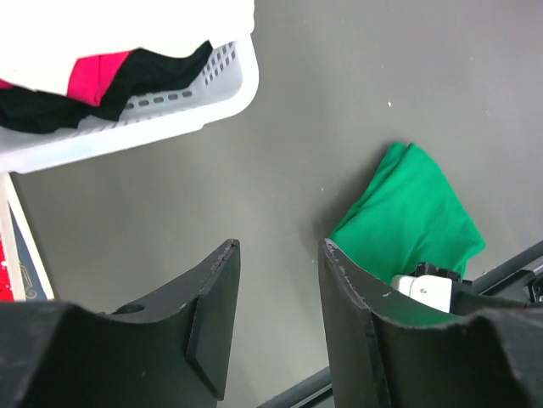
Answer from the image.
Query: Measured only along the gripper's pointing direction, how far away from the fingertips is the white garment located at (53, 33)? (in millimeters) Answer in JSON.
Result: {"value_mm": 198}
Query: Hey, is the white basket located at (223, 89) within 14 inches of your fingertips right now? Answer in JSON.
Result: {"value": true}
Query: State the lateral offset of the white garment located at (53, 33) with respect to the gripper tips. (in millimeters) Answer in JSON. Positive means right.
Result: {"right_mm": -186}
